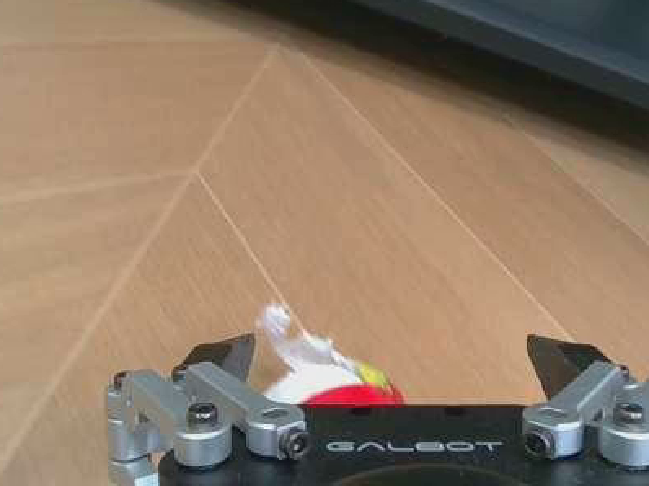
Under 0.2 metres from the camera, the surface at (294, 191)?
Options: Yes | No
No
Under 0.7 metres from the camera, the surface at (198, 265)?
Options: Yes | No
Yes
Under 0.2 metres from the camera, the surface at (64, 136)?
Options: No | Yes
No
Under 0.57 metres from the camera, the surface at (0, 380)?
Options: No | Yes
Yes
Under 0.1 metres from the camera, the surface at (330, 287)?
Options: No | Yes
No
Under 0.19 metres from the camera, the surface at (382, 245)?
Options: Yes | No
No
